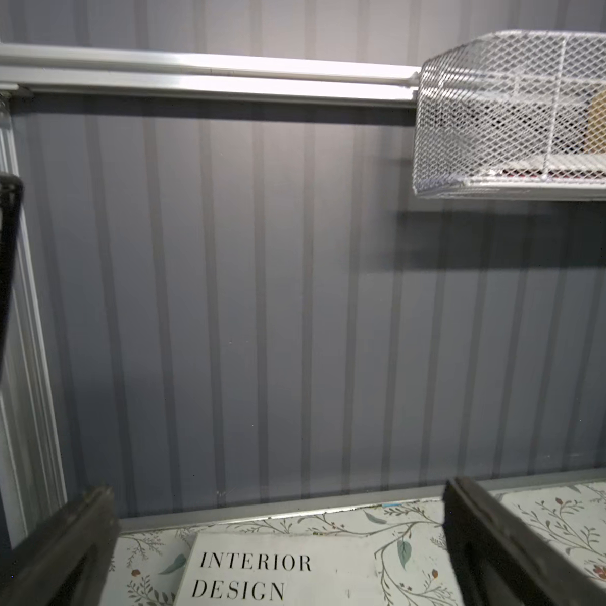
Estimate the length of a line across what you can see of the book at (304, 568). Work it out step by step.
True size: about 16.3 cm
Edges: (185, 568), (375, 568)
Apparent size = 375 - 185 = 190 px
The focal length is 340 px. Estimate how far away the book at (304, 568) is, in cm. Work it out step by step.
Distance = focal length * true size / apparent size = 340 * 16.3 / 190 = 29.2 cm
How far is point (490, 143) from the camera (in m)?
0.272
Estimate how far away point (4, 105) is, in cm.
32.2
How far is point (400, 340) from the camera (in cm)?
42.6
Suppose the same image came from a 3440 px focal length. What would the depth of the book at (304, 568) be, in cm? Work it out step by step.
Distance = focal length * true size / apparent size = 3440 * 16.3 / 190 = 295.1 cm
